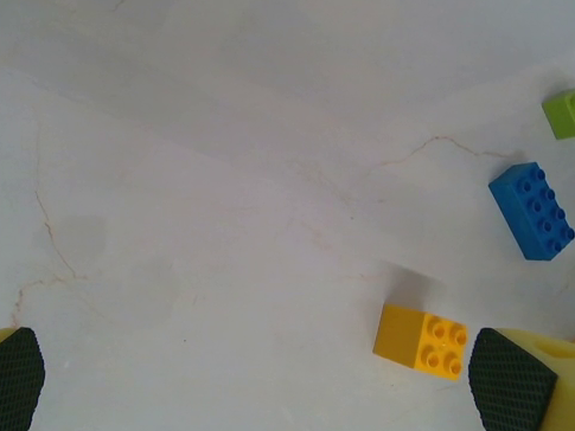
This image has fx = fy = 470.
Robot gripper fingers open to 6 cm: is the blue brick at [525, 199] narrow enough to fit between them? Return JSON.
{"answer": true}
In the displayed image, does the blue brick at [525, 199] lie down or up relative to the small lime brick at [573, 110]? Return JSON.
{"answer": "down"}
